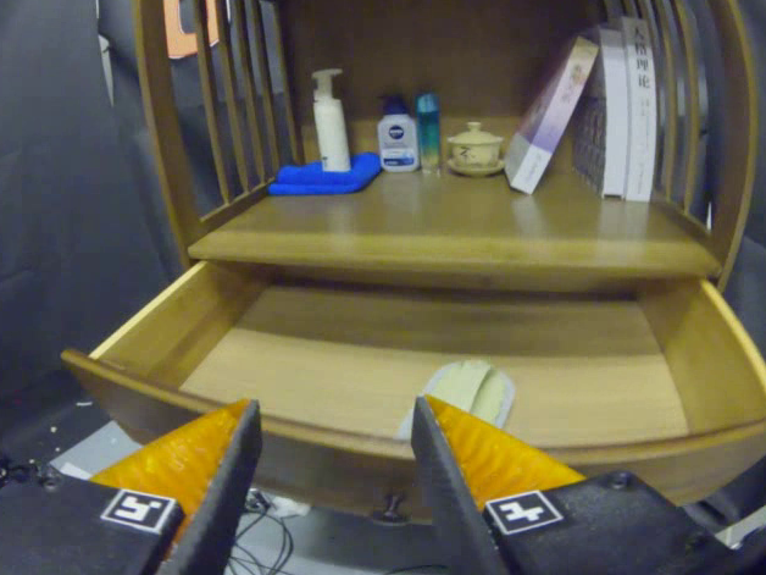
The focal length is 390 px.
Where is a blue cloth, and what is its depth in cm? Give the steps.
Location: (299, 180)
Opposite edges: (270, 187), (381, 168)
Span in the image = √((381 − 270)² + (187 − 168)²) = 113 px
Physical span ≈ 17.8 cm
Distance from the camera = focal length × physical span ÷ span in the image = 390 × 17.8 ÷ 113 = 61.4 cm
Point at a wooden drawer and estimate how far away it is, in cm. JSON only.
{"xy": [634, 366], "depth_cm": 28.7}
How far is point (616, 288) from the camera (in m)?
0.395
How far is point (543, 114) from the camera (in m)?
0.421
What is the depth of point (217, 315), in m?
0.419
